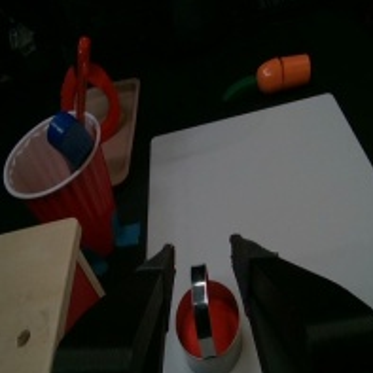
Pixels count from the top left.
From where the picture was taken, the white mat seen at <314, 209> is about 0.334 m away.
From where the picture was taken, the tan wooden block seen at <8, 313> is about 0.206 m away.
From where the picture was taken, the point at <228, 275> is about 0.314 m away.
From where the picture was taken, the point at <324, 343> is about 0.069 m away.
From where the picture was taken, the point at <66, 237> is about 0.235 m away.
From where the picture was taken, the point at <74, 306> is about 0.238 m away.
